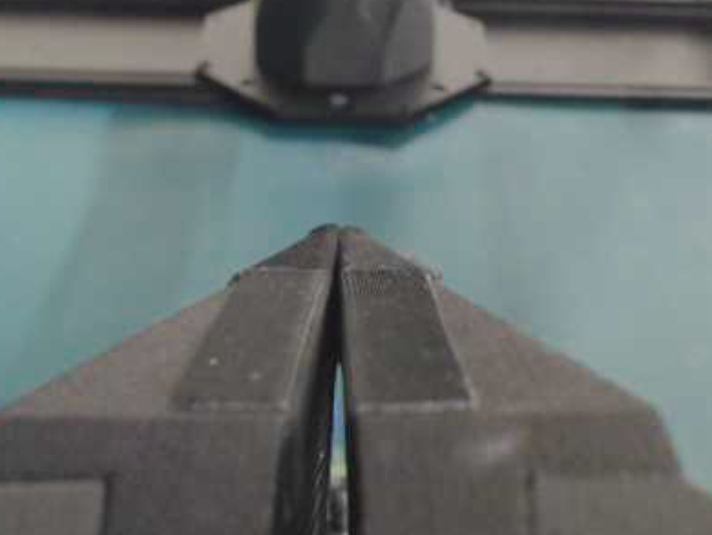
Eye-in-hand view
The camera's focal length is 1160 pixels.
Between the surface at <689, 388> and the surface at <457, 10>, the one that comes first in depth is the surface at <689, 388>.
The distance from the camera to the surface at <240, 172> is 69.7 cm.
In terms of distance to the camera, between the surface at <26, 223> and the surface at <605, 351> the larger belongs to the surface at <26, 223>.
